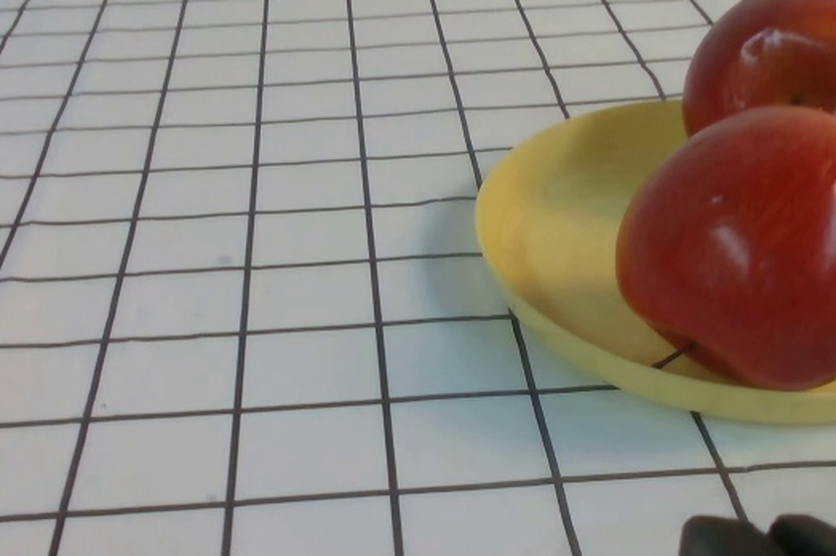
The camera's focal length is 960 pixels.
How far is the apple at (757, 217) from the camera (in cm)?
26.2
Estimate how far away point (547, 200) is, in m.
0.375
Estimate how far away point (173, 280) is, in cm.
35.5
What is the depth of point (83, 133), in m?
0.439
